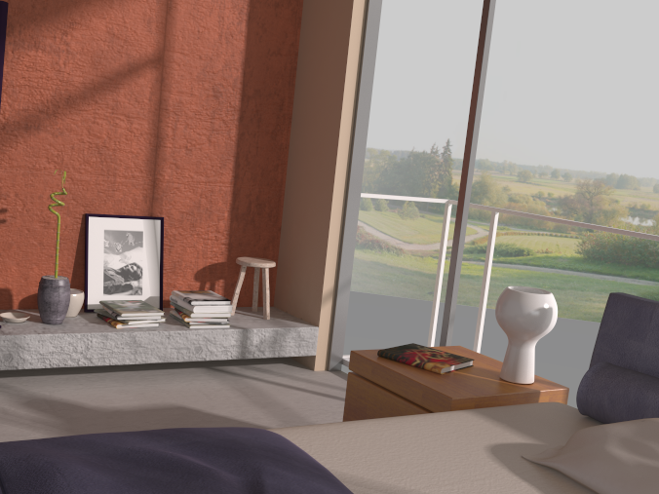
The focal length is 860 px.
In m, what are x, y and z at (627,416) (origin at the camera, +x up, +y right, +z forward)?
(-0.51, 0.90, 2.58)

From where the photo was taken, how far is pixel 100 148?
489 centimetres

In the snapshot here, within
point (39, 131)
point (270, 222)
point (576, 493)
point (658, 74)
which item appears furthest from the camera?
point (658, 74)

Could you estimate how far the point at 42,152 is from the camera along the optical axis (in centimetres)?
472

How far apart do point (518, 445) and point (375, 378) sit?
2.89ft

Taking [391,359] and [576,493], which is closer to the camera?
[576,493]

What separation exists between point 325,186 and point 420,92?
1695cm

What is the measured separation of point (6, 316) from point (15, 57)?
1352 mm

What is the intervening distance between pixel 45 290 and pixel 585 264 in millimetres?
18692

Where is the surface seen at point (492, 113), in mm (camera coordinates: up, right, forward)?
(3287, 4026, 21377)

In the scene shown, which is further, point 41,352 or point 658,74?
point 658,74

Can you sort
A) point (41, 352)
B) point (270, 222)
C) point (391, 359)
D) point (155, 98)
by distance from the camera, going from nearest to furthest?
point (391, 359), point (41, 352), point (155, 98), point (270, 222)

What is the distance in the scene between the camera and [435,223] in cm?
2185

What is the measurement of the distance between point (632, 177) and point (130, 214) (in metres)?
18.2

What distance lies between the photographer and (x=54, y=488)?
1.72 meters

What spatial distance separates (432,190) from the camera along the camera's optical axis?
21.8 metres

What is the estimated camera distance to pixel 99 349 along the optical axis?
14.6 ft

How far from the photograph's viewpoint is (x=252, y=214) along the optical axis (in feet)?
17.9

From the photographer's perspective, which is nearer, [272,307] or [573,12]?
[272,307]

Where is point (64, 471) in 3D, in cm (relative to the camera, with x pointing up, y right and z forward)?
(-47, -55, 179)

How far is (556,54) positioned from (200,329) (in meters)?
18.1

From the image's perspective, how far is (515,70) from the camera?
834 inches

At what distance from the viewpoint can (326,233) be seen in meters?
5.10
